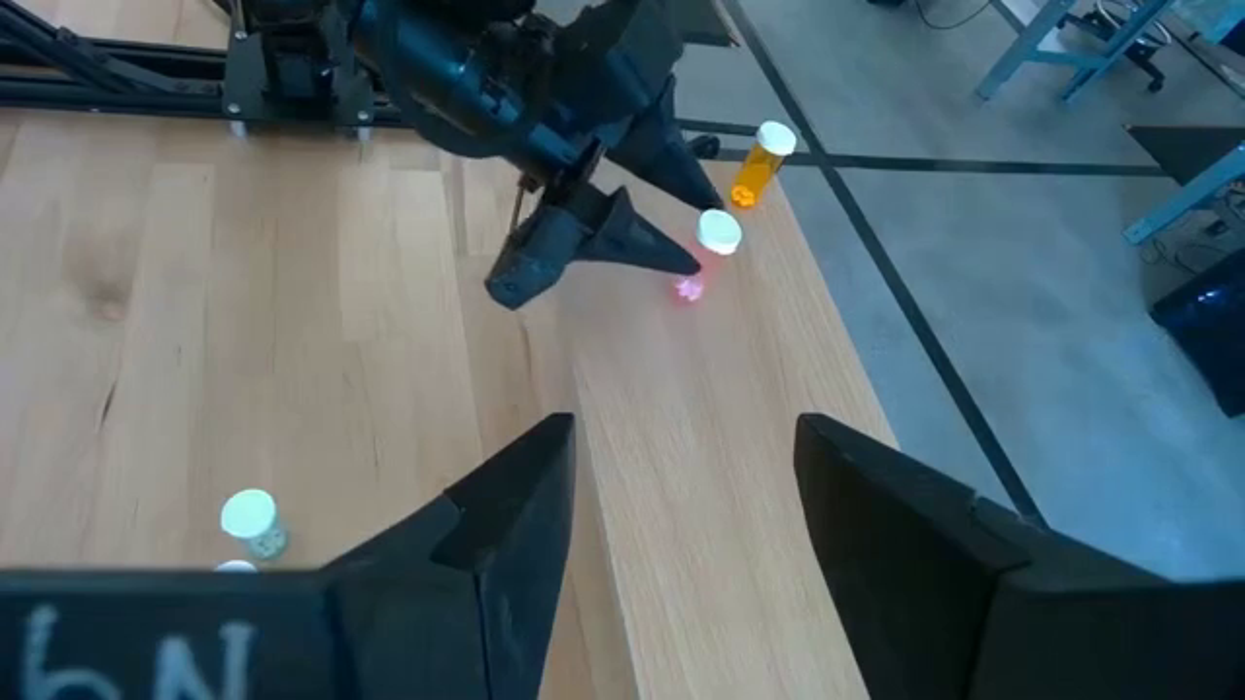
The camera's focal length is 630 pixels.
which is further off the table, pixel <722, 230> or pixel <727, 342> Pixel <722, 230>.
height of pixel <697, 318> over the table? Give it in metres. 0.148 m.
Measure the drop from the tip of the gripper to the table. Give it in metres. 0.350 m.
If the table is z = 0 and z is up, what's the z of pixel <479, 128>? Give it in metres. 0.244 m.
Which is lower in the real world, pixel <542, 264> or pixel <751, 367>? Pixel <751, 367>.
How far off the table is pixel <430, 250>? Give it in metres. 0.000 m.
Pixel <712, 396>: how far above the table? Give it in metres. 0.147 m.
